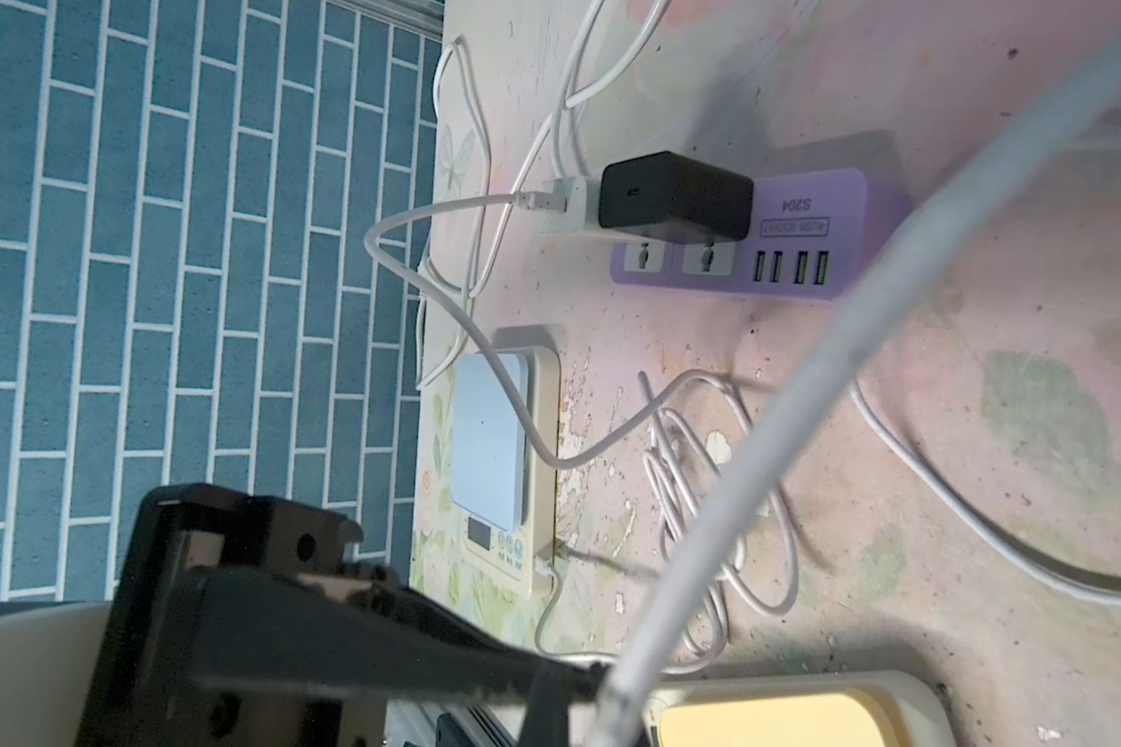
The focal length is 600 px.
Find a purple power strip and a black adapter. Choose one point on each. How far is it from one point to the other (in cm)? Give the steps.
Purple power strip: at (823, 219), depth ≈ 24.1 cm
Black adapter: at (670, 197), depth ≈ 24.4 cm
Offset in the image plane ≈ 6.2 cm
Depth offset = 24.4 - 24.1 = 0.3 cm
Straight-line distance = √(offset in the image plane² + depth offset²) = √(6.2² + 0.3²) = 6.2 cm
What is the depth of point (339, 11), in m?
0.728
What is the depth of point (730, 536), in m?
0.108
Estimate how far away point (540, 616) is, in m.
0.453
